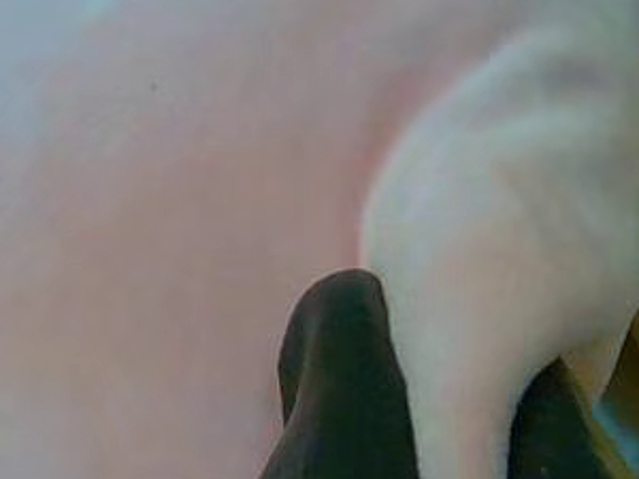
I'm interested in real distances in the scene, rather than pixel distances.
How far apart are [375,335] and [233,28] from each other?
0.082m

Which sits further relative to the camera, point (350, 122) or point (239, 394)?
point (350, 122)

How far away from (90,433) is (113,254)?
0.027 m

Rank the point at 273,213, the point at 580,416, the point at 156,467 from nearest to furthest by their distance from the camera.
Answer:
1. the point at 580,416
2. the point at 156,467
3. the point at 273,213

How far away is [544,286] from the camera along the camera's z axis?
81 millimetres

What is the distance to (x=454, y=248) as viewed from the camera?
0.280 feet

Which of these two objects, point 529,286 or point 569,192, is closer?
point 529,286

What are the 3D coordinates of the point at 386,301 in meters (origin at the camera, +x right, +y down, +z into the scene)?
(0.006, 0.006, 0.082)

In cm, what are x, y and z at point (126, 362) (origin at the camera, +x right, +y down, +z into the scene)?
(-2.3, 1.5, 10.7)

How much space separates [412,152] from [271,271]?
0.081ft

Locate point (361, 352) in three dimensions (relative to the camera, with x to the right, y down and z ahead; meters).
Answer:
(0.003, 0.010, 0.074)

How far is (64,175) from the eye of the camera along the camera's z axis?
0.418 feet

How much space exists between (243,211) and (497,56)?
50mm

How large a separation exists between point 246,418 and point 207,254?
0.027m

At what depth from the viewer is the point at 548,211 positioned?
9.4 centimetres

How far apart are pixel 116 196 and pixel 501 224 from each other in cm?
5.9

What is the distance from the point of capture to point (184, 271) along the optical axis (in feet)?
0.377

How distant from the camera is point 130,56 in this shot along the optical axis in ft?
0.464

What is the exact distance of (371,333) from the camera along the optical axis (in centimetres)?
7.6

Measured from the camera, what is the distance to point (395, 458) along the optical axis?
64mm

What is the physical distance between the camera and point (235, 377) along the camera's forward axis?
10.3 cm

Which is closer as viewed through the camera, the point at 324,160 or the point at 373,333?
the point at 373,333

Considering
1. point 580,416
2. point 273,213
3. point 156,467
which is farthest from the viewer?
point 273,213
